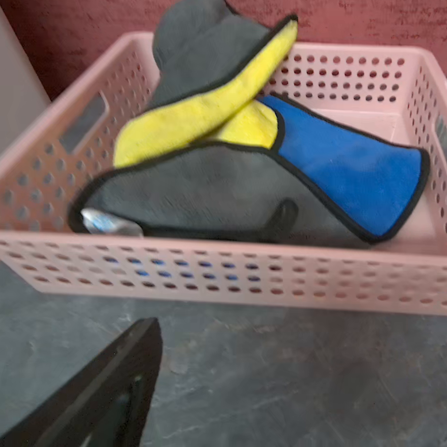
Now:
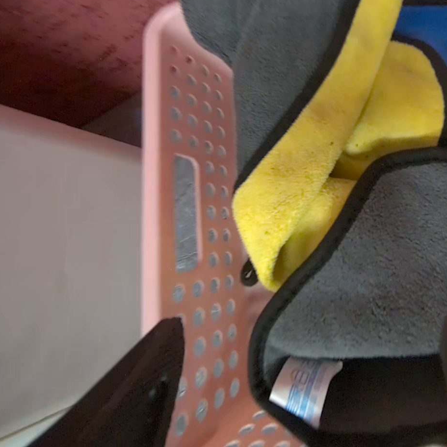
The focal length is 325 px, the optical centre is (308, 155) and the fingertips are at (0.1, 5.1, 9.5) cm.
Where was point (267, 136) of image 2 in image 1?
[168, 100]
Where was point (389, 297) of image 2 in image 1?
[198, 198]
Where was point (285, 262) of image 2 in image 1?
[143, 157]
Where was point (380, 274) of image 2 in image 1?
[199, 185]
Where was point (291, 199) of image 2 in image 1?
[164, 134]
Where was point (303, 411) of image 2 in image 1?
[101, 225]
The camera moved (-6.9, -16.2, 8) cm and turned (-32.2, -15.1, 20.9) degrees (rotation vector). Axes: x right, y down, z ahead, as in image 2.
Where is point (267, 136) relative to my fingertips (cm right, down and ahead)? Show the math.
In image 1: (168, 100)
Lens distortion: small
Without the rotation = (168, 100) rotated by (32.2, 15.1, -20.9) degrees = (192, -59)
Parallax in y = -59 − 136 = -195 px
Pixels from centre = -59 − 155 = -214 px
Depth = (focal length × move down − pixels from centre × move ahead) / parallax = (325 × (-16.2) − (-214) × 8) / (-195) = (-5265 − (-1712)) / (-195) = -3553 / (-195) = 18.2 cm
Right of the camera = (x − centre x) × depth / focal length = (267 − 308) × 18.2 / 325 = -2.3 cm
Down from the camera = (y − centre y) × depth / focal length = (136 − 155) × 18.2 / 325 = -1.1 cm
From the fingertips = (right, down, depth) − fingertips = (-2.3, -1.1, 18.2) − (0.1, 5.1, 9.5) = (-2.4, -6.2, 8.7) cm
Between the fingers? no
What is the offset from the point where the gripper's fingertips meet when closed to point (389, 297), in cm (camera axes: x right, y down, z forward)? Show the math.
In image 1: (198, 198)
Lens distortion: small
Without the rotation = (198, 198) rotated by (32.2, 15.1, -20.9) degrees = (272, 35)
Parallax in y = 35 − 297 = -262 px
Pixels from centre = 35 − 155 = -120 px
Depth = (focal length × move down − pixels from centre × move ahead) / parallax = (325 × (-16.2) − (-120) × 8) / (-262) = (-5265 − (-960)) / (-262) = -4305 / (-262) = 16.4 cm
Right of the camera ≈ 4.1 cm
Down from the camera ≈ 6.7 cm
From the fingertips = (right, down, depth) − fingertips = (4.1, 6.7, 16.4) − (0.1, 5.1, 9.5) = (4.0, 1.6, 6.9) cm
Between the fingers? no
